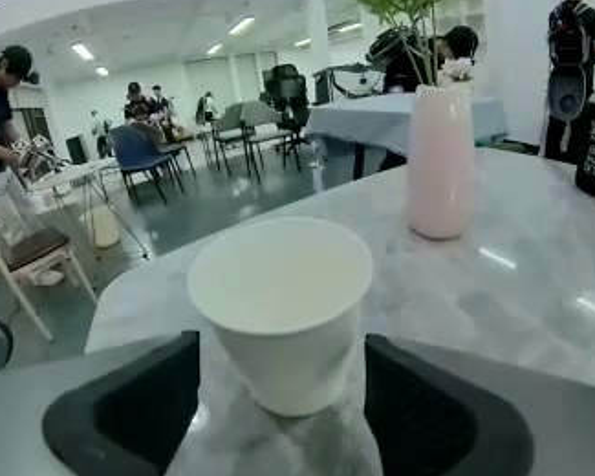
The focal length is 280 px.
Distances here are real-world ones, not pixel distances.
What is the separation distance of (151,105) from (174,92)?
4.425 ft

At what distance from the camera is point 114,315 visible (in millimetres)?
191

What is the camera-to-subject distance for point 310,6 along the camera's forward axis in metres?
3.279

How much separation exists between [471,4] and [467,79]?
2.371 metres

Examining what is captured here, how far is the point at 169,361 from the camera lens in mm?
89

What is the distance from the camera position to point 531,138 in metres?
2.389

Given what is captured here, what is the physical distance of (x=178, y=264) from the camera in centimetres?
24.9

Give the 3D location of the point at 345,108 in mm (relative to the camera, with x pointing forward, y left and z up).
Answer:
(1183, -227, 590)

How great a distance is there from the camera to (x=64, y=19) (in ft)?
6.802

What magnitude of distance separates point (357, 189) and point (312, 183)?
2.145m

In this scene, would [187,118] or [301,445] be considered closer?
[301,445]

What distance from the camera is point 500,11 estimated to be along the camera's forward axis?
200.4cm

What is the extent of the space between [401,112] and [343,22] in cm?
427.3

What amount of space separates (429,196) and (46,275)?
2.159 m

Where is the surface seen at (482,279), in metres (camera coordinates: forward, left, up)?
(0.187, -0.136, -0.033)

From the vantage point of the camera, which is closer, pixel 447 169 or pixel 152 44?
pixel 447 169

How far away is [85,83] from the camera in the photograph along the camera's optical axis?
3.501 metres

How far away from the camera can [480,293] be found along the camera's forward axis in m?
0.175

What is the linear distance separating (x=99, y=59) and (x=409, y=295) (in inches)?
219.82

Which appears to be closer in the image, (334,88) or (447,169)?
(447,169)

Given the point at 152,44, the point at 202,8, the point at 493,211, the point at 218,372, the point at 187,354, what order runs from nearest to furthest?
the point at 187,354, the point at 218,372, the point at 493,211, the point at 202,8, the point at 152,44

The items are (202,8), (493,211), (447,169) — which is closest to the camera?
(447,169)

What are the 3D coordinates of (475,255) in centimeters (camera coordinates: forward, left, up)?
(21.1, -14.7, -1.7)
